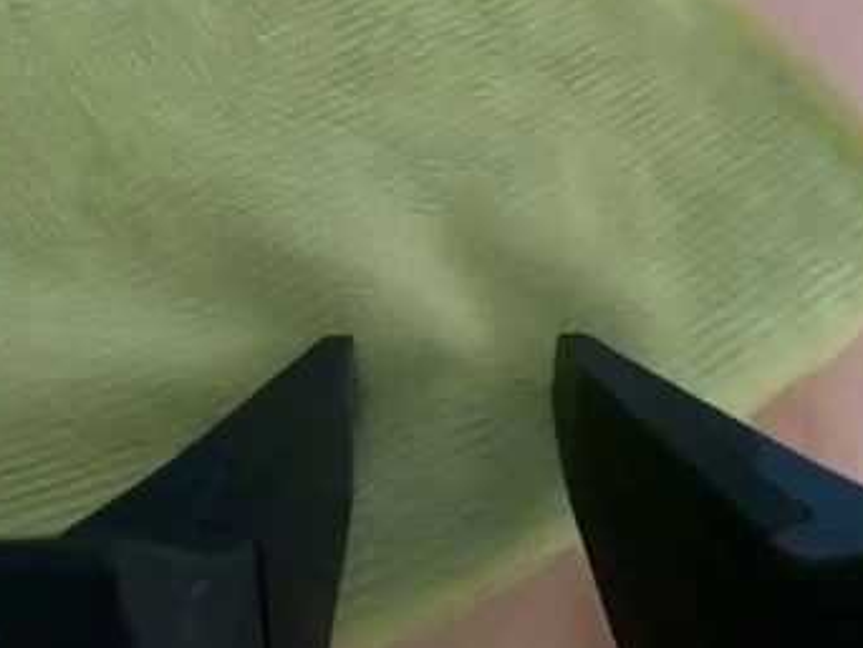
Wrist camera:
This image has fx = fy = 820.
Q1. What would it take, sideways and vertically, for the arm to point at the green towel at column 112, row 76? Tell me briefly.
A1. The move is 4.9cm left and 3.5cm up.

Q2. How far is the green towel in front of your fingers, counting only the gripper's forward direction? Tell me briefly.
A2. 2.3cm.

